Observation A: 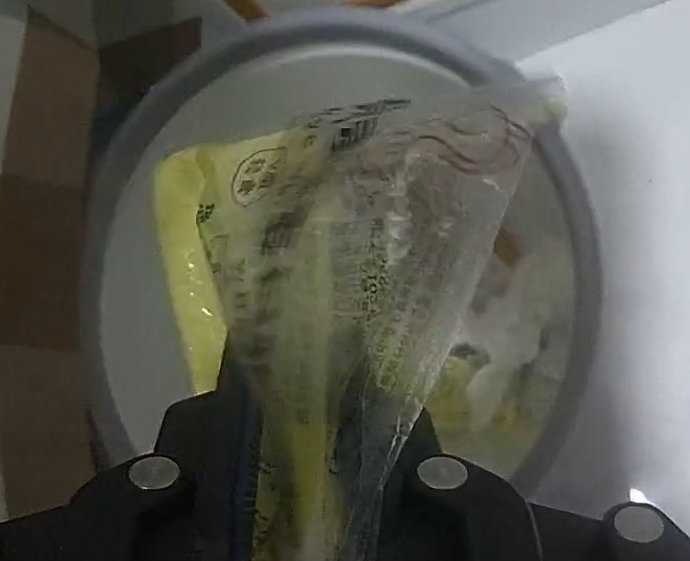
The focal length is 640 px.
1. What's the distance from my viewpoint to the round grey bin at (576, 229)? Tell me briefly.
Looks like 17.1 centimeters.
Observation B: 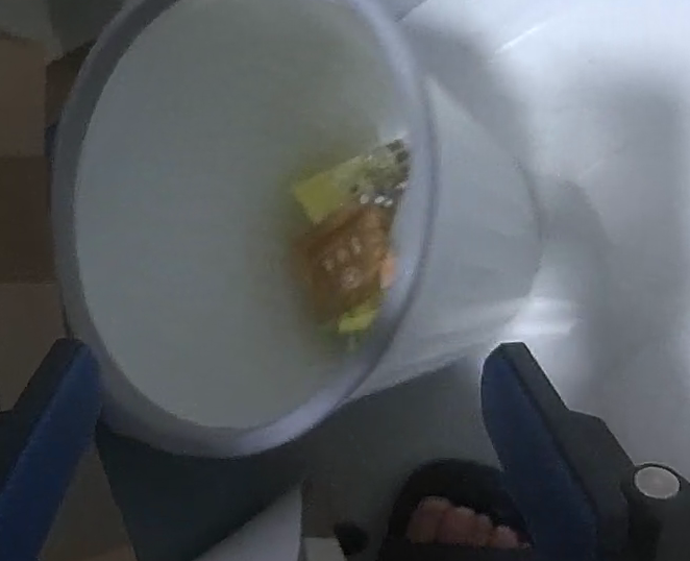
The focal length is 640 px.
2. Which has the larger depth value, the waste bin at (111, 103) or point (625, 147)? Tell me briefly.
Point (625, 147) sits farther back.
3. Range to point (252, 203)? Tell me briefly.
It's roughly 38.5 centimeters from the lens.
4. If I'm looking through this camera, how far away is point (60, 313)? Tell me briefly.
I'd say 26.2 centimeters.
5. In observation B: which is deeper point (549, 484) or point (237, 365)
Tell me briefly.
I think point (237, 365).
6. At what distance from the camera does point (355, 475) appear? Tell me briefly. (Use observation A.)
I'd estimate 9.0 centimeters.
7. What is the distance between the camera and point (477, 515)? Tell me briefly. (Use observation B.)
Close to 37.7 centimeters.
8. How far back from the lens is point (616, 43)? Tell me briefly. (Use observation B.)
Roughly 36.3 centimeters.
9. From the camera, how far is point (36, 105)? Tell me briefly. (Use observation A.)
I'd say 21.7 centimeters.
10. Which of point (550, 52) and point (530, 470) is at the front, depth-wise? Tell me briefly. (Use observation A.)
Point (530, 470), I think.
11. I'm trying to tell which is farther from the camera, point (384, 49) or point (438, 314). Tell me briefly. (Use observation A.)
I'd go with point (384, 49).
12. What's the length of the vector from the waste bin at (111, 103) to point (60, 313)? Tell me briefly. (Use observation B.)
10.2 centimeters or so.
